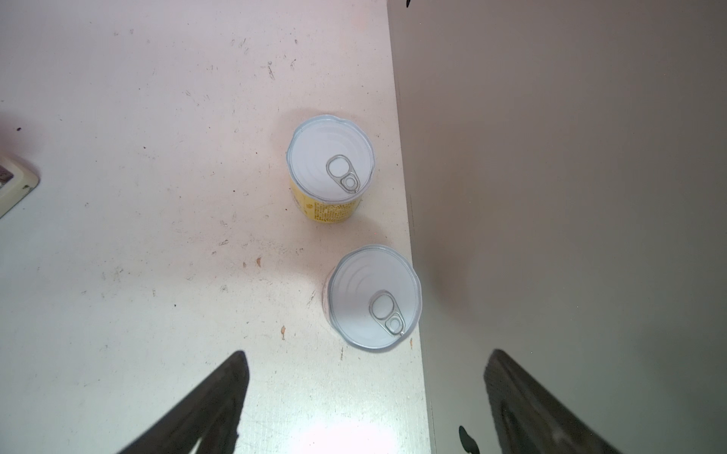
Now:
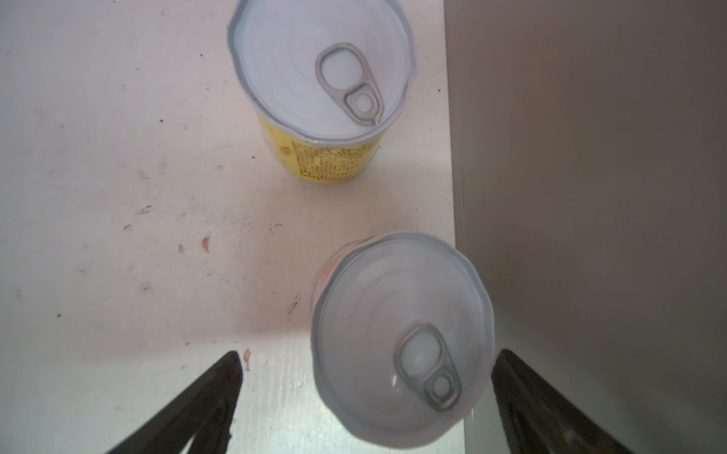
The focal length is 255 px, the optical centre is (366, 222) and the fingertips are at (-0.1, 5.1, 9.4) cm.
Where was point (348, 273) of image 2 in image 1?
[344, 267]
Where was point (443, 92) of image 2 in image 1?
[399, 165]
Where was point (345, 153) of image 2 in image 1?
[341, 206]
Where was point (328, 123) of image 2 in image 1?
[332, 193]
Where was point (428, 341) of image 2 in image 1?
[386, 300]
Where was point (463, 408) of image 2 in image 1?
[405, 334]
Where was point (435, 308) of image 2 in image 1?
[390, 283]
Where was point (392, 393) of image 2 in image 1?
[369, 326]
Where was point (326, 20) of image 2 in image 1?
[332, 144]
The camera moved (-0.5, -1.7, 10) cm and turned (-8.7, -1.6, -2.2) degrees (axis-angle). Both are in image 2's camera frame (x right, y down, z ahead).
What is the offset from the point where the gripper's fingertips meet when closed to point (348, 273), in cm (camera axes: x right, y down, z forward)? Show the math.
Same point in image 1: (344, 267)
Lens distortion: small
Without the rotation = (344, 267) rotated by (8.7, 1.6, 2.2) degrees = (350, 227)
Parallax in y = 227 - 273 = -46 px
Pixels from centre = 227 - 222 = 5 px
Depth = (focal length · move down - pixels from centre · move ahead) / parallax = (255 · (-1.7) - 5 · 10) / (-46) = (-433.5 - 50) / (-46) = -483.5 / (-46) = 10.5 cm
Right of the camera = (x - centre x) · depth / focal length = (348 - 366) · 10.5 / 255 = -0.7 cm
Down from the camera = (y - centre y) · depth / focal length = (273 - 222) · 10.5 / 255 = 2.1 cm
From the fingertips = (right, down, depth) - fingertips = (-0.7, 2.1, 10.5) - (-0.1, 5.1, 9.4) = (-0.6, -3.0, 1.1) cm
Is that point where the fingertips would close? no
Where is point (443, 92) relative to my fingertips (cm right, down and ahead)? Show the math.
Same point in image 1: (399, 165)
Lens distortion: small
Without the rotation = (399, 165) rotated by (8.7, 1.6, 2.2) degrees = (411, 124)
Parallax in x = 411 - 443 = -32 px
Pixels from centre = 411 - 366 = 45 px
Depth = (focal length · move right - pixels from centre · move ahead) / parallax = (255 · (-0.5) - 45 · 10) / (-32) = (-127.5 - 450) / (-32) = -577.5 / (-32) = 18.0 cm
Right of the camera ≈ 5.5 cm
Down from the camera ≈ -8.7 cm
From the fingertips = (right, down, depth) - fingertips = (5.5, -8.7, 18.0) - (-0.1, 5.1, 9.4) = (5.6, -13.8, 8.6) cm
Is that point where the fingertips would close? no
